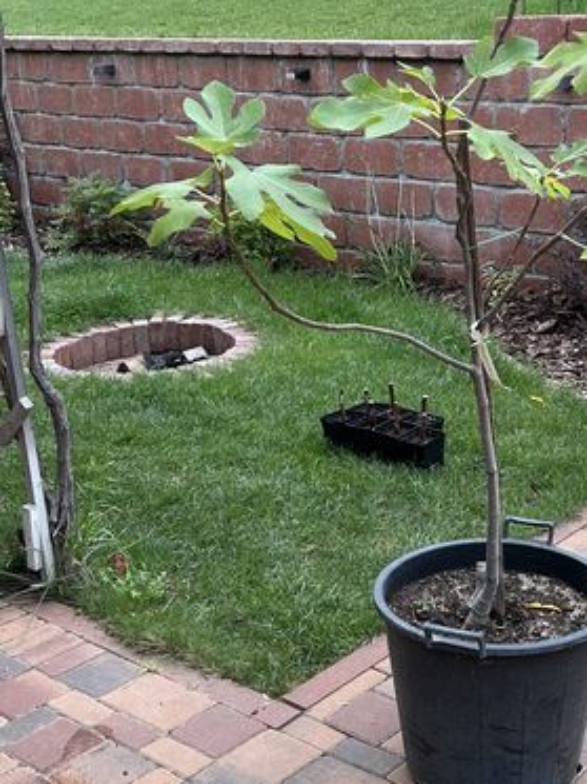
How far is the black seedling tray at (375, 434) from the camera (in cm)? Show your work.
Edges: (320, 420), (445, 443)
Actual size ~ 36.3 cm
Size in pixels = sqrt((445 - 320)**2 + (443 - 420)**2) = 127 px
Focal length ~ 1210 px
Depth = focal length * actual size / size in pixels = 1210 * 36.3 / 127 = 345.9 cm
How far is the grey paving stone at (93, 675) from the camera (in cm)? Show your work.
Edges: (59, 679), (138, 673)
Actual size ~ 16.3 cm
Size in pixels = sqrt((138 - 59)**2 + (679 - 673)**2) = 79 px
Depth = focal length * actual size / size in pixels = 1210 * 16.3 / 79 = 249.7 cm
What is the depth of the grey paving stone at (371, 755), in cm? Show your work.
Edges: (333, 749), (403, 769)
Actual size ~ 13.3 cm
Size in pixels = sqrt((403 - 333)**2 + (769 - 749)**2) = 73 px
Depth = focal length * actual size / size in pixels = 1210 * 13.3 / 73 = 220.5 cm
